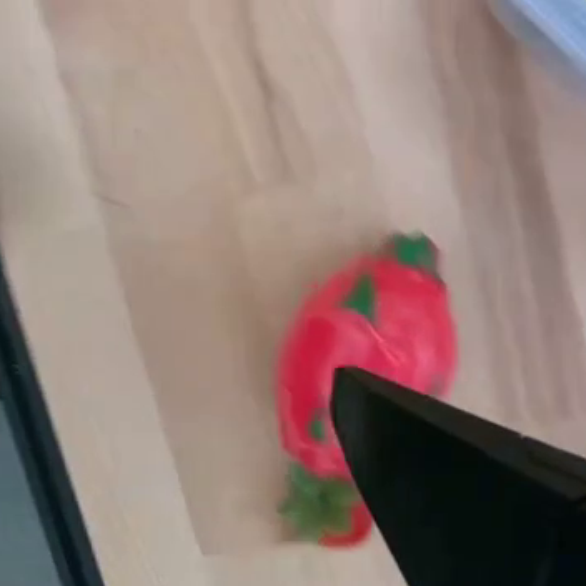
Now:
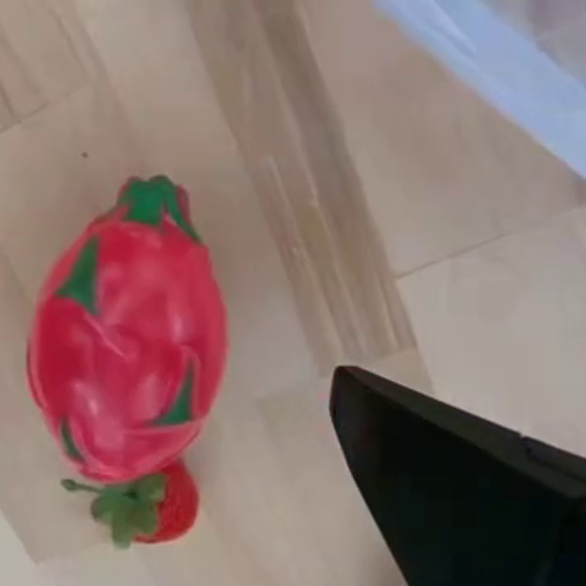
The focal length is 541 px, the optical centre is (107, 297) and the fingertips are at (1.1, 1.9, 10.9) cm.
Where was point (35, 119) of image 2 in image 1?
[307, 181]
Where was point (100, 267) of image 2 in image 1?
[376, 291]
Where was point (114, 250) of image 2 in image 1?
[386, 281]
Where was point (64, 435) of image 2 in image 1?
[317, 419]
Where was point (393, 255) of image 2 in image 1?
out of view
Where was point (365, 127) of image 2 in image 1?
[581, 227]
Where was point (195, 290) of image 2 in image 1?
[443, 323]
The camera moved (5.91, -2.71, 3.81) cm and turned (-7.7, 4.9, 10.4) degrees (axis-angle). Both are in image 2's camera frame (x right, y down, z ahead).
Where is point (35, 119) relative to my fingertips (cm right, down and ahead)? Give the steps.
Same point in image 1: (307, 181)
Lens distortion: small
With the camera's turn undone = (307, 181) rotated by (7.7, -4.9, -10.4) degrees = (232, 75)
Shift in x = 232 − 35 = 197 px
Pixels from centre = 232 − 107 = 125 px
Depth = (focal length × move right − pixels from centre × move ahead) ÷ shift = (541 × 5.91 − 125 × 3.81) ÷ 197 = (3197.31 − 476.25) ÷ 197 = 2721.06 ÷ 197 = 13.8 cm
Right of the camera = (x − centre x) × depth ÷ focal length = (35 − 107) × 13.8 ÷ 541 = -1.8 cm
Down from the camera = (y − centre y) × depth ÷ focal length = (119 − 297) × 13.8 ÷ 541 = -4.5 cm
Offset = (right, down, depth) − fingertips = (-1.8, -4.5, 13.8) − (1.1, 1.9, 10.9) = (-2.9, -6.4, 2.9) cm
Would closing now pinch that exact spot? no
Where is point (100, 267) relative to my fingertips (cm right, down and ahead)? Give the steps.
Same point in image 1: (376, 291)
Lens distortion: small
With the camera's turn undone = (376, 291) rotated by (7.7, -4.9, -10.4) degrees = (313, 176)
Shift in x = 313 − 100 = 213 px
Pixels from centre = 313 − 107 = 206 px
Depth = (focal length × move right − pixels from centre × move ahead) ÷ shift = (541 × 5.91 − 206 × 3.81) ÷ 213 = (3197.31 − 784.86) ÷ 213 = 2412.45 ÷ 213 = 11.3 cm
Right of the camera = (x − centre x) × depth ÷ focal length = (100 − 107) × 11.3 ÷ 541 = -0.1 cm
Down from the camera = (y − centre y) × depth ÷ focal length = (267 − 297) × 11.3 ÷ 541 = -0.6 cm
Offset = (right, down, depth) − fingertips = (-0.1, -0.6, 11.3) − (1.1, 1.9, 10.9) = (-1.2, -2.5, 0.4) cm
Would closing now pinch that exact spot? no
